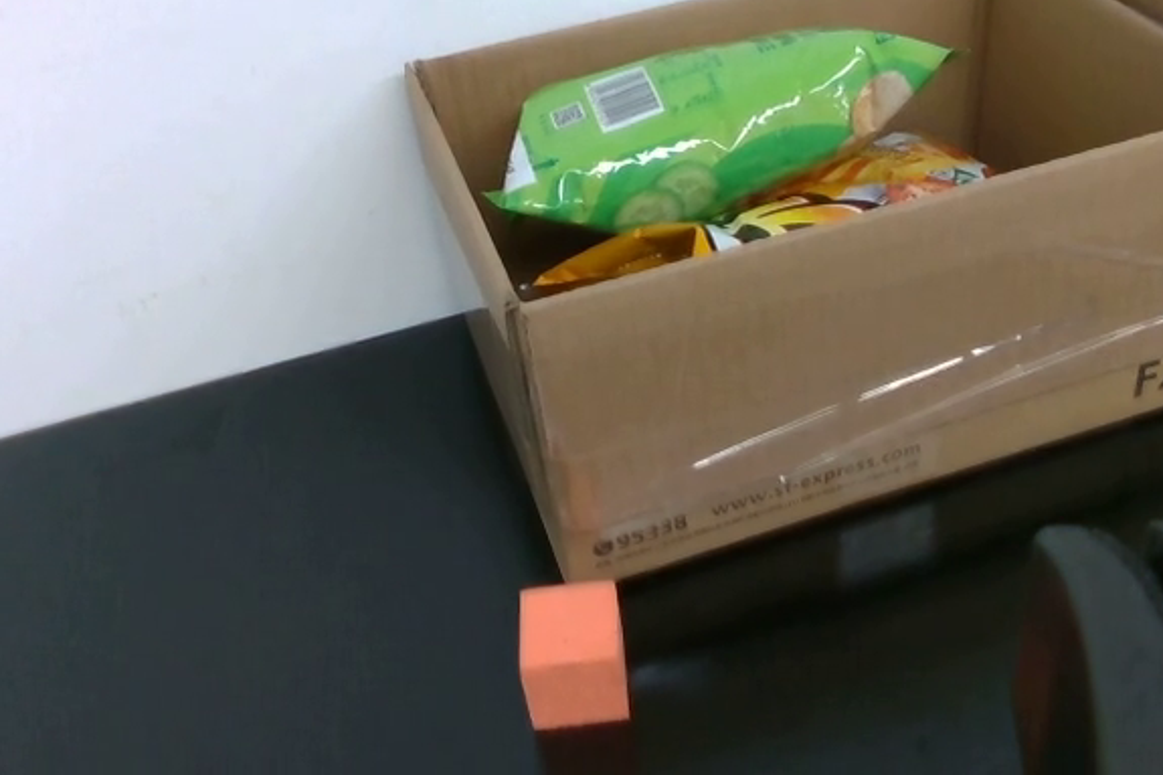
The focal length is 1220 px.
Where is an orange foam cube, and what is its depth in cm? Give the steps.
Location: (573, 644)
Endpoints: (564, 584), (579, 725)
Span in pixels = √((579 − 564)² + (725 − 584)²) = 142 px
Actual span ≈ 5.2 cm
Depth = focal length × actual span ÷ span in pixels = 1220 × 5.2 ÷ 142 = 44.7 cm
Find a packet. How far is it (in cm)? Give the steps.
Location: (672, 136)
Endpoints: (508, 168), (910, 96)
Span in pixels = √((910 − 508)² + (168 − 96)²) = 408 px
Actual span ≈ 18.1 cm
Depth = focal length × actual span ÷ span in pixels = 1220 × 18.1 ÷ 408 = 54.1 cm
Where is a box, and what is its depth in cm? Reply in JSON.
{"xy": [694, 405], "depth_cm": 46.2}
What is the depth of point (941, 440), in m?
0.526
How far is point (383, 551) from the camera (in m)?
0.543
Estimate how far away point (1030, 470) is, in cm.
55.1
